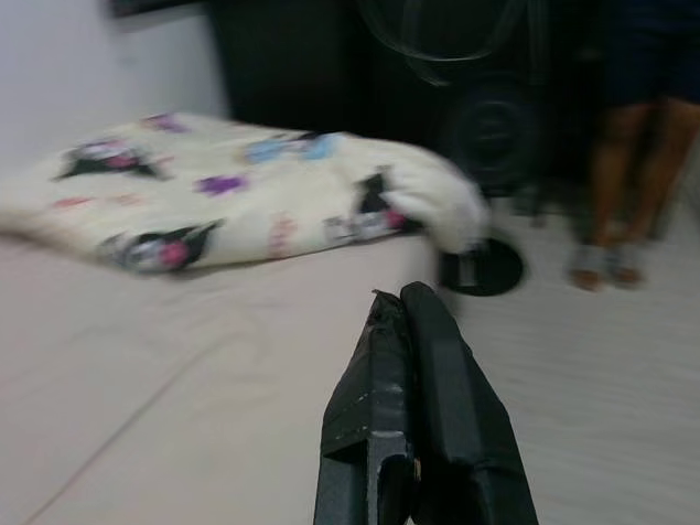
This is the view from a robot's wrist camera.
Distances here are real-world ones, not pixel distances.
What is the distance between the point at (70,468) and the point at (128,419), measured point to point? 7.7 centimetres
What's the distance to the point at (159,184) from the camera position? 97.7 centimetres
What's the z-distance of the point at (70,468) from the camera? 52.6 centimetres
how far is it the point at (424,190) to the point at (287,162) 35.9 centimetres
I need to know if the point at (374,431) is closer than 10 centimetres to the camera. True or false? True
Give the depth of the point at (424,190) relative to the camera. 87.1 centimetres
Find the depth of the point at (128,419). 57.5 centimetres
